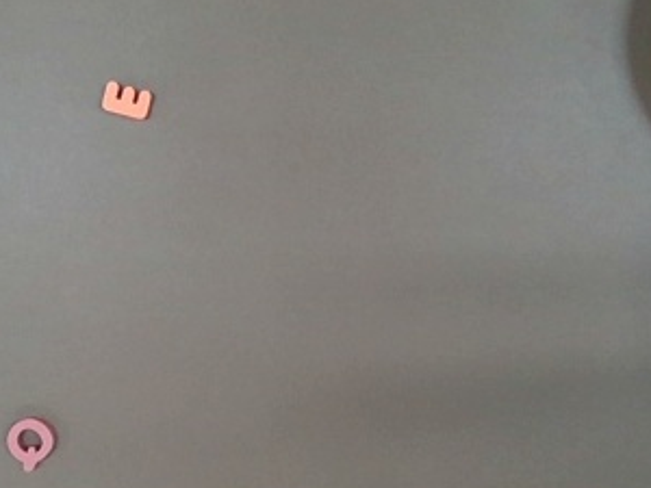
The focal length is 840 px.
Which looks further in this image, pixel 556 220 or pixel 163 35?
pixel 556 220

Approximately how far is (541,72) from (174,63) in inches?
10.08

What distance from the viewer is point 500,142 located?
2.007ft

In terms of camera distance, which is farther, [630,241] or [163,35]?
[630,241]

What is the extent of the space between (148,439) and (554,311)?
30.6 centimetres

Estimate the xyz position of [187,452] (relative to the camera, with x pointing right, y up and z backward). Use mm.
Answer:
(-100, -152, -600)

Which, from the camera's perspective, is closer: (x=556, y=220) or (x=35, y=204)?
(x=35, y=204)

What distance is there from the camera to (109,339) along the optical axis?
1.933 feet

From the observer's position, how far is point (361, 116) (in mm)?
600

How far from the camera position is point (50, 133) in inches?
22.72

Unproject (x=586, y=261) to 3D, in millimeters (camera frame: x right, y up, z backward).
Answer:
(184, -13, -623)

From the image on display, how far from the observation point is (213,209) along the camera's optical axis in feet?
1.943

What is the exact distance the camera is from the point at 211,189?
23.27 inches

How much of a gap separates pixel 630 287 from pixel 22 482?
46.1 cm

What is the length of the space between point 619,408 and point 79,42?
467 mm

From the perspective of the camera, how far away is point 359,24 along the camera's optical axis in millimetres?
596

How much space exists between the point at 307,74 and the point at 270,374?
213 millimetres

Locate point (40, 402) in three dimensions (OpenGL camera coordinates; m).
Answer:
(-0.206, -0.115, -0.586)

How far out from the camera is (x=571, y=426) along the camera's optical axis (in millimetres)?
629

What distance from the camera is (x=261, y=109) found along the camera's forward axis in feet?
1.942

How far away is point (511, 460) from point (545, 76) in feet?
0.904
